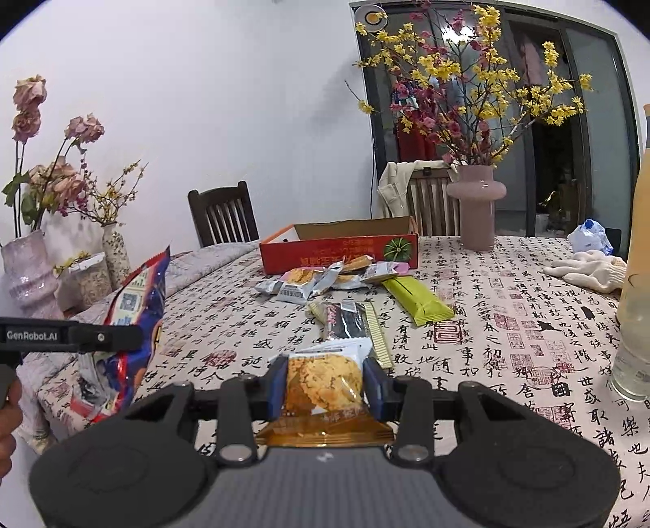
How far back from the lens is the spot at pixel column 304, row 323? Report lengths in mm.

409 millimeters

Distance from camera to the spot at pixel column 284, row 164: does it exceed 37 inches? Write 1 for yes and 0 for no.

1

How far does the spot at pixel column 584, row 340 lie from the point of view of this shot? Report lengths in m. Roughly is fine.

0.26 meters

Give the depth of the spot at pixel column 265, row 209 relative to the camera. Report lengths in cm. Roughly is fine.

166 centimeters

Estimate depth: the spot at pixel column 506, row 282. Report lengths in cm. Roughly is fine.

45 centimeters

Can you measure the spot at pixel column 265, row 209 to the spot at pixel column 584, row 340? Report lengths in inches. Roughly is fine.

65 inches

